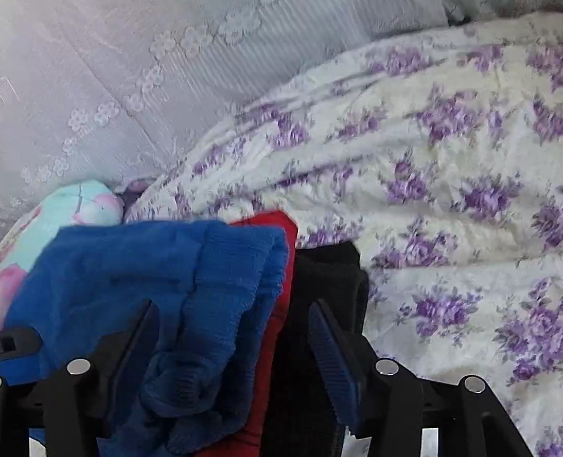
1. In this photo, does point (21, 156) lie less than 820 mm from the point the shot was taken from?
yes
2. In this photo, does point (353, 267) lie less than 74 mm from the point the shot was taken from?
no
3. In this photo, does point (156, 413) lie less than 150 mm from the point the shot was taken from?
yes
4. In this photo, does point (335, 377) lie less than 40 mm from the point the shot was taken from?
no
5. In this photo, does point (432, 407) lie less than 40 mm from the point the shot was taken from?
no
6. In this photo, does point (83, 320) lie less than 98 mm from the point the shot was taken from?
no
